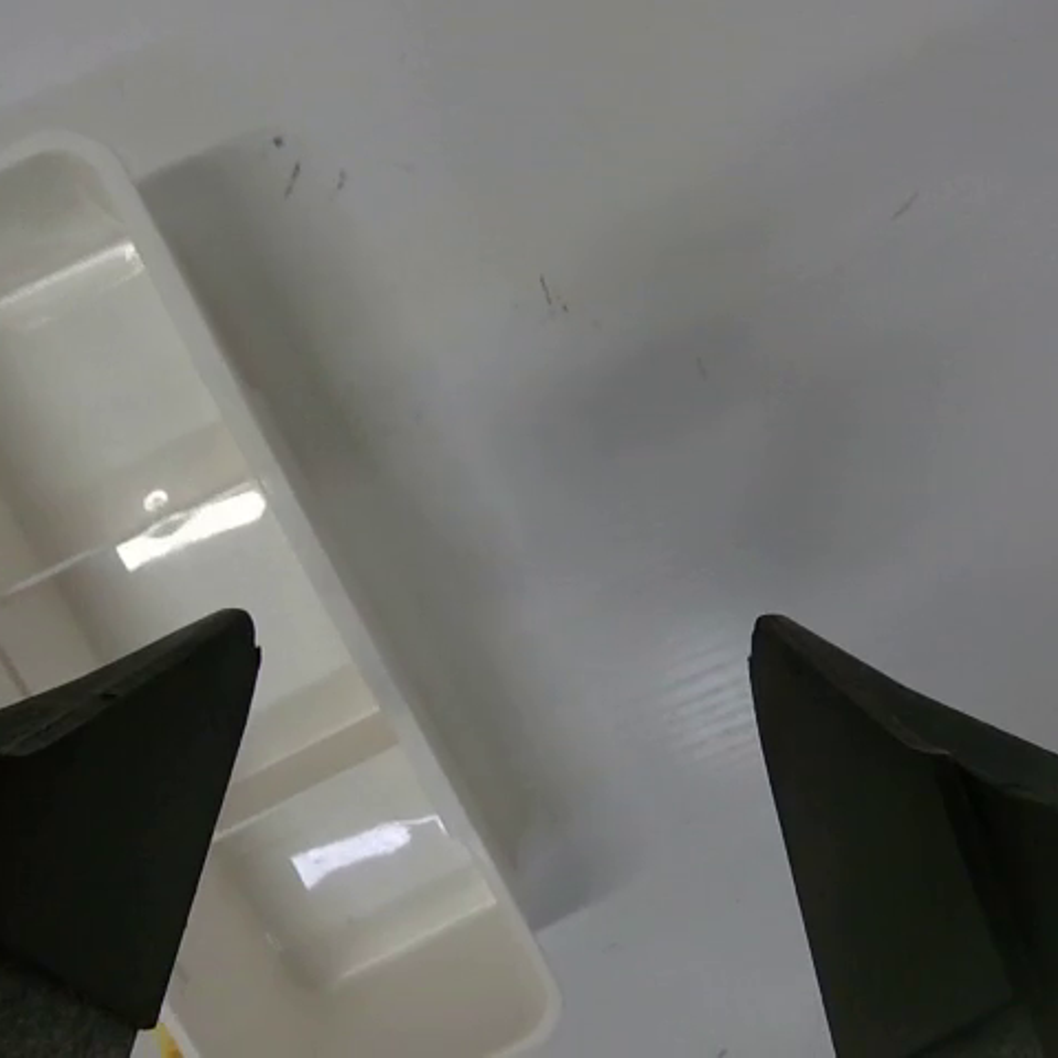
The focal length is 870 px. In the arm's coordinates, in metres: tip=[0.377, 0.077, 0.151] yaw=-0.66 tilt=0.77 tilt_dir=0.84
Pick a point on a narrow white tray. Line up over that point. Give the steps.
Narrow white tray: at (40, 452)
Where the gripper would land: (487, 540)
Offset right in the picture ≈ -0.136 m
Offset up in the picture ≈ 0.029 m
Picture right, in the arm's axes = (cos(yaw), sin(yaw)) = (cos(-0.66), sin(-0.66)) = (0.790, -0.613)
Picture up, in the arm's axes = (-sin(yaw), cos(yaw)) = (0.613, 0.790)
Move = offset right × picture right + offset up × picture up = -0.136 × (0.790, -0.613) + 0.029 × (0.613, 0.790) = (-0.090, 0.106) m
Target = tip + move = (0.377, 0.077) + (-0.090, 0.106) = (0.287, 0.183) m
Distance to move = √((-0.090)² + 0.106²) = 0.139 m
Lined up before the move (within 0.02 m)? 0.139 ≥ 0.02, so no
